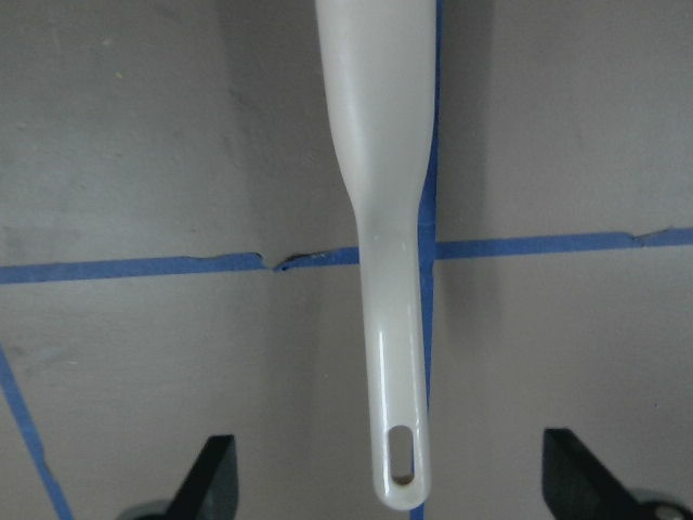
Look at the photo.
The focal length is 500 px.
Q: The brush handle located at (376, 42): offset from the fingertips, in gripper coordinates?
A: 3mm to the left, 130mm up, 24mm forward
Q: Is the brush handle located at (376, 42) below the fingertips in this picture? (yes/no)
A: no
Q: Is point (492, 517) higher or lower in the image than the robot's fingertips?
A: lower
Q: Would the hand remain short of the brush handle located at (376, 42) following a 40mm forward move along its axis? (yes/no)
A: no
